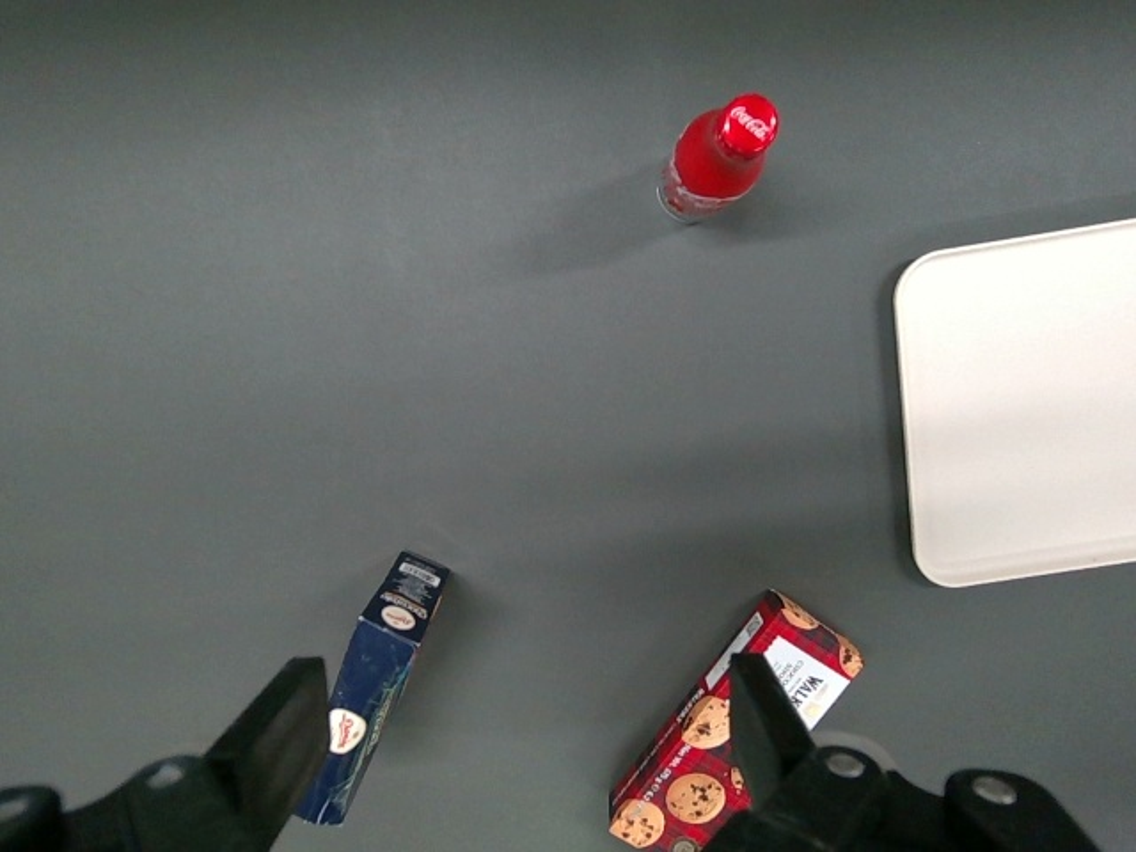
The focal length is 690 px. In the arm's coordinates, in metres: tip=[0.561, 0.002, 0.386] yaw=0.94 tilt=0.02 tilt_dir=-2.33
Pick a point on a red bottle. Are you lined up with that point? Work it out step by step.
Red bottle: pixel (719, 158)
Where the gripper would land: (564, 424)
Gap right in the image ≈ 0.085 m
Gap up in the image ≈ 0.159 m
Image right, in the arm's axes = (cos(yaw), sin(yaw)) = (cos(0.94), sin(0.94)) = (0.590, 0.808)
Image up, in the arm's axes = (-sin(yaw), cos(yaw)) = (-0.808, 0.590)
Move = gap right * image right + gap up * image up = 0.085 * (0.590, 0.808) + 0.159 * (-0.808, 0.590) = (-0.078, 0.162) m
Goal = tip + move = (0.561, 0.002) + (-0.078, 0.162) = (0.483, 0.164) m
Length of the move = sqrt((-0.078)^2 + 0.162^2) = 0.180 m
Lined up (within 0.02 m)? 0.180 >= 0.02, so no
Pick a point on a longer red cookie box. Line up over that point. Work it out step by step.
Longer red cookie box: pixel (710, 735)
Where the gripper would land: (564, 424)
Gap right in the image ≈ 0.113 m
Gap up in the image ≈ -0.241 m
Image right, in the arm's axes = (cos(yaw), sin(yaw)) = (cos(0.94), sin(0.94)) = (0.590, 0.808)
Image up, in the arm's axes = (-sin(yaw), cos(yaw)) = (-0.808, 0.590)
Move = gap right * image right + gap up * image up = 0.113 * (0.590, 0.808) + (-0.241) * (-0.808, 0.590) = (0.261, -0.051) m
Goal = tip + move = (0.561, 0.002) + (0.261, -0.051) = (0.822, -0.049) m
Length of the move = sqrt(0.261^2 + (-0.051)^2) = 0.266 m
Lined up already (within 0.02 m)? 0.266 >= 0.02, so no
